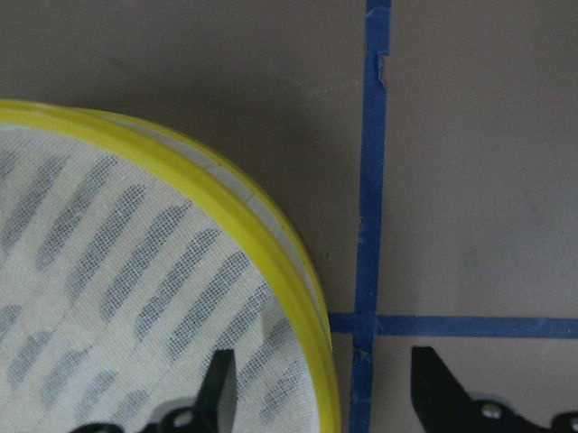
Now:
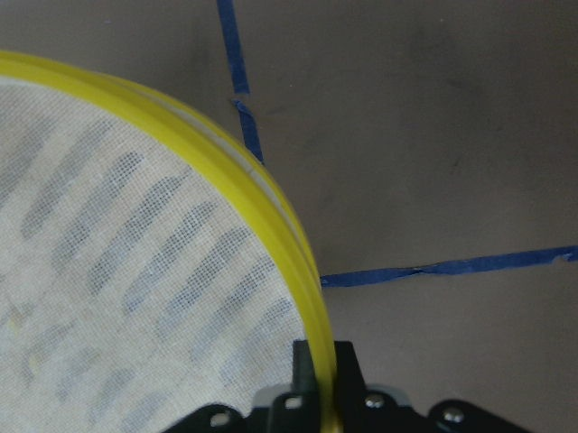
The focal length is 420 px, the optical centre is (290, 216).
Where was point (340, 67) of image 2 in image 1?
out of view
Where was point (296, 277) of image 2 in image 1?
moved
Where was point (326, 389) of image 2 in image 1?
moved
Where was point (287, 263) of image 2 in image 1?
moved
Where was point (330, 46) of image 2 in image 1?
out of view
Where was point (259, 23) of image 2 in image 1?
out of view
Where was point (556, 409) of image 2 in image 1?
out of view
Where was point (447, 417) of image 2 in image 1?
on the gripper
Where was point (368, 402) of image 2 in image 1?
on the gripper
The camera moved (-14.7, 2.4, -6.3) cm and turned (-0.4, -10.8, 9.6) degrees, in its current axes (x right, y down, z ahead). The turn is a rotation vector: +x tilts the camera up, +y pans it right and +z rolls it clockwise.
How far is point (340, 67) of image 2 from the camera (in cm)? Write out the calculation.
Same point in image 1: out of view, so can't triangulate
Estimated depth: about 26.1 cm
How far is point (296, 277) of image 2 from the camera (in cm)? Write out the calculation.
Same point in image 1: it moved, so can't triangulate
Estimated depth: about 13.7 cm
